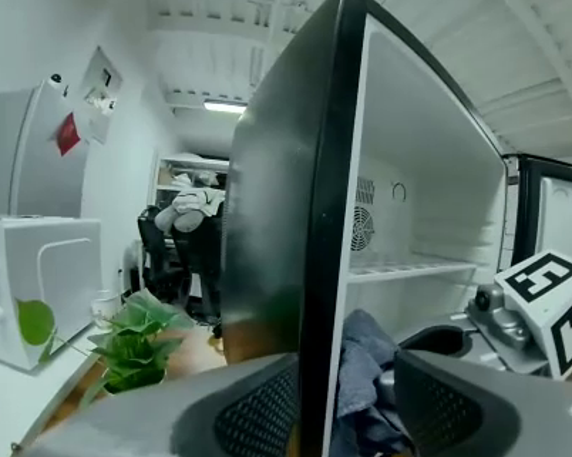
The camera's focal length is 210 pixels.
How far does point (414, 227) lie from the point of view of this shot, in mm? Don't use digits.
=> four hundred thirty-two millimetres
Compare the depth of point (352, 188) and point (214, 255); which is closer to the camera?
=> point (352, 188)
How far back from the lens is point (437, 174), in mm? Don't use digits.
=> three hundred eighty-one millimetres
